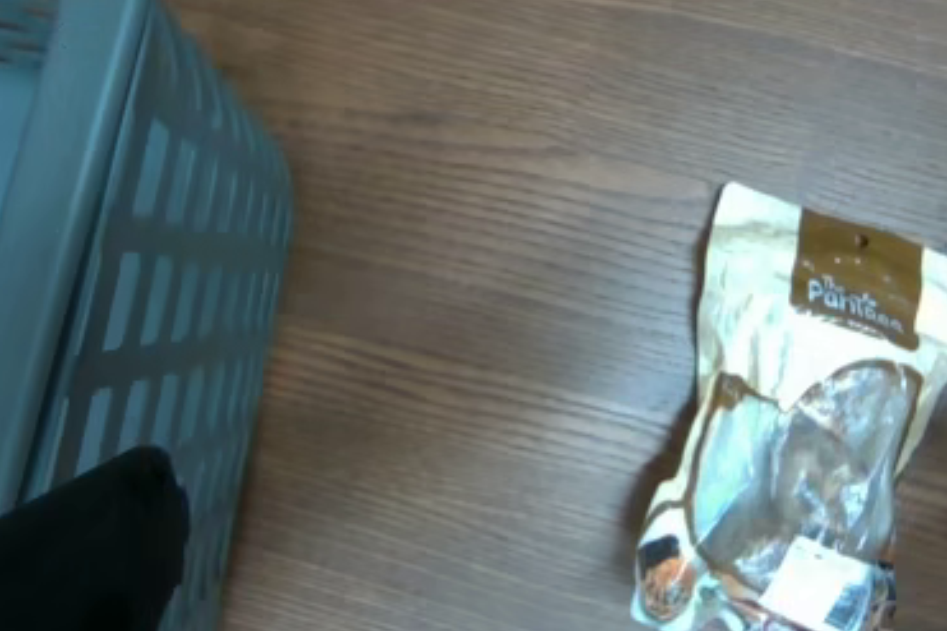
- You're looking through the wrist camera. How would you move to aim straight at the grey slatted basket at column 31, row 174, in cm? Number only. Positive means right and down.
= (-11, -1)
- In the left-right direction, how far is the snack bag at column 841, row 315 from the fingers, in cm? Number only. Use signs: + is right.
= 12
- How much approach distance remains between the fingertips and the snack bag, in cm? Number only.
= 27
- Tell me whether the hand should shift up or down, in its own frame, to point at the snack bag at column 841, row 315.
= down
